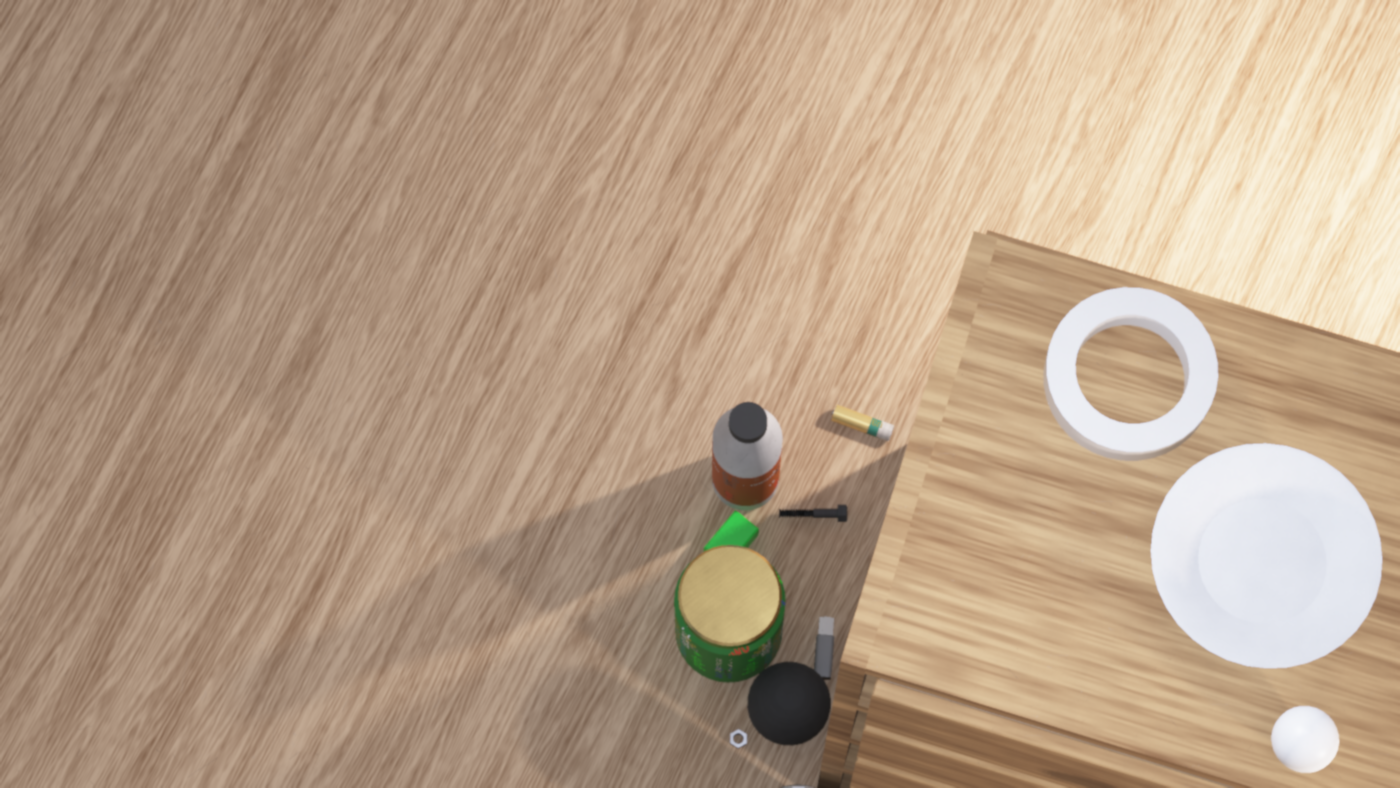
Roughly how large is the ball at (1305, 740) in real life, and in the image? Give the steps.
Physical span ≈ 4.2 cm
Edges: (1305, 706), (1305, 772)
Span in pixels = 772 − 706 = 66 px
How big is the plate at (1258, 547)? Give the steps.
Physical span ≈ 15.0 cm
Edges: (1184, 474), (1348, 637)
Span in pixels = √((1348 − 1184)² + (637 − 474)²) = 231 px
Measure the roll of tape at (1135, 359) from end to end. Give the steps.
Physical span ≈ 11.8 cm
Edges: (1101, 455), (1159, 293)
Span in pixels = √((1159 − 1101)² + (455 − 293)²) = 172 px
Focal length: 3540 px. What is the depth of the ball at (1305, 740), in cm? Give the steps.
Distance from the camera = focal length × physical span / span in pixels = 3540 × 4.2 / 66 = 225.3 cm
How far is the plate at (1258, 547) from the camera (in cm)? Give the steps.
Distance from the camera = focal length × physical span / span in pixels = 3540 × 15.0 / 231 = 229.9 cm
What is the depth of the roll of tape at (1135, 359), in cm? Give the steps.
Distance from the camera = focal length × physical span / span in pixels = 3540 × 11.8 / 172 = 242.9 cm
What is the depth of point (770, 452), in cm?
276.3
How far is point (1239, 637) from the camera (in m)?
2.315
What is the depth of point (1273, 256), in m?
2.947
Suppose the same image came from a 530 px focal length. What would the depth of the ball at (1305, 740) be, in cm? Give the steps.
Distance from the camera = focal length × physical span / span in pixels = 530 × 4.2 / 66 = 33.7 cm
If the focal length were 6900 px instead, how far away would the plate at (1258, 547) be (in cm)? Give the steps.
Distance from the camera = focal length × physical span / span in pixels = 6900 × 15.0 / 231 = 448.1 cm
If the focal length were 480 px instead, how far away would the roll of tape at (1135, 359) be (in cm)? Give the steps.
Distance from the camera = focal length × physical span / span in pixels = 480 × 11.8 / 172 = 32.9 cm
